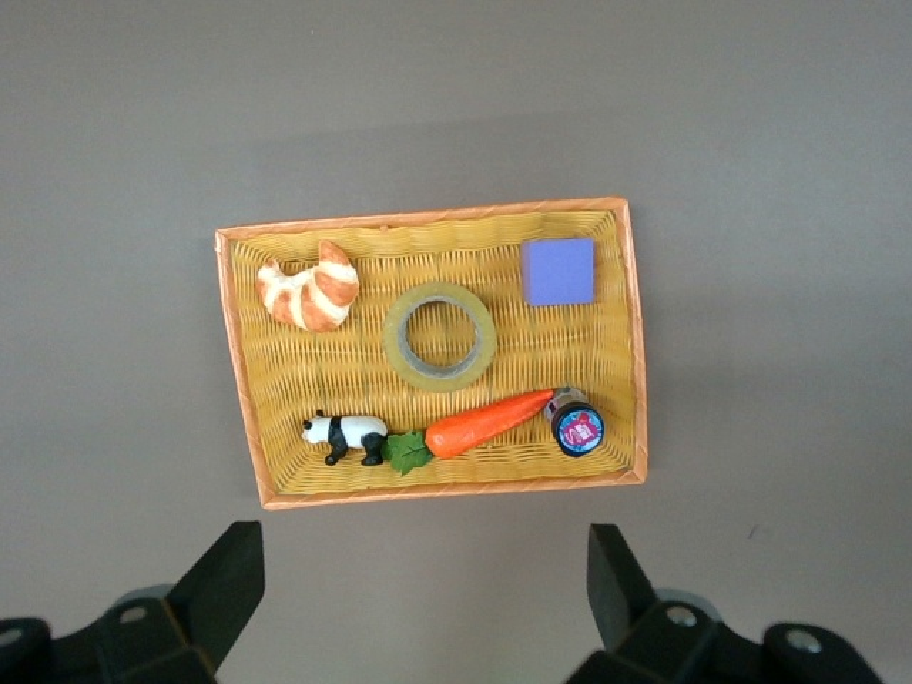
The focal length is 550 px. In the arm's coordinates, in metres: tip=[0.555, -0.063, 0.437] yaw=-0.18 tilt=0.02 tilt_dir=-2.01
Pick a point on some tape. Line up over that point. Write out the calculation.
Tape: pixel (435, 378)
Where the gripper would land: (454, 361)
Error right in the picture ≈ -0.017 m
Error up in the picture ≈ -0.010 m
Picture right, in the arm's axes = (cos(yaw), sin(yaw)) = (cos(-0.18), sin(-0.18)) = (0.984, -0.179)
Picture up, in the arm's axes = (-sin(yaw), cos(yaw)) = (0.179, 0.984)
Move = error right × picture right + error up × picture up = -0.017 × (0.984, -0.179) + (-0.010) × (0.179, 0.984) = (-0.019, -0.007) m
New position = tip + move = (0.555, -0.063) + (-0.019, -0.007) = (0.536, -0.070) m
Distance to move = √((-0.019)² + (-0.007)²) = 0.02025 m
Lined up before moving (within 0.02 m)? 0.02025 ≥ 0.02, so no
